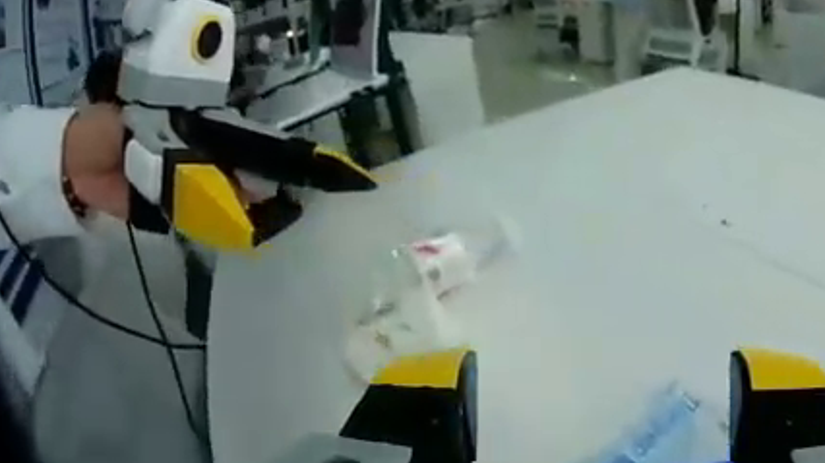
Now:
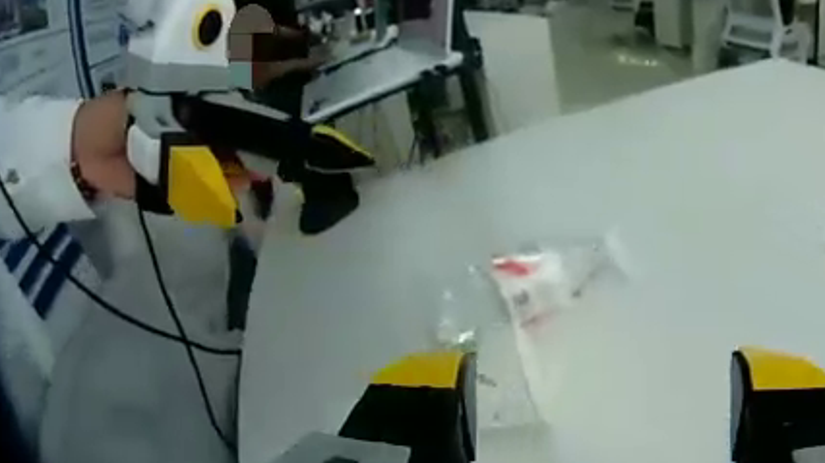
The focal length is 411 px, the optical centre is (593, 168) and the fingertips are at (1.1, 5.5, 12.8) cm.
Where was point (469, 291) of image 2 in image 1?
[399, 290]
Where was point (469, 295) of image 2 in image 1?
[399, 293]
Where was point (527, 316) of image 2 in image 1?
[447, 303]
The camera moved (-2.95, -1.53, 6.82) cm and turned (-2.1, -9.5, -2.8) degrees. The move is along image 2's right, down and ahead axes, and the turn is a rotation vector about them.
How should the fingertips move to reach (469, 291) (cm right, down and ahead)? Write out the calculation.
In image 1: (399, 290)
Lens distortion: too large to triangulate
Depth ≈ 29.9 cm
Right of the camera ≈ -9.6 cm
Down from the camera ≈ 9.6 cm
From the fingertips = (right, down, depth) - fingertips = (-9.6, 9.6, 29.9) - (1.1, 5.5, 12.8) = (-10.7, 4.1, 17.1) cm
Between the fingers? no
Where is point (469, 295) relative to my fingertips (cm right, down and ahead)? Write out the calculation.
In image 1: (399, 293)
Lens distortion: too large to triangulate
Depth ≈ 29.9 cm
Right of the camera ≈ -9.7 cm
Down from the camera ≈ 9.9 cm
From the fingertips = (right, down, depth) - fingertips = (-9.7, 9.9, 29.9) - (1.1, 5.5, 12.8) = (-10.8, 4.4, 17.1) cm
Between the fingers? no
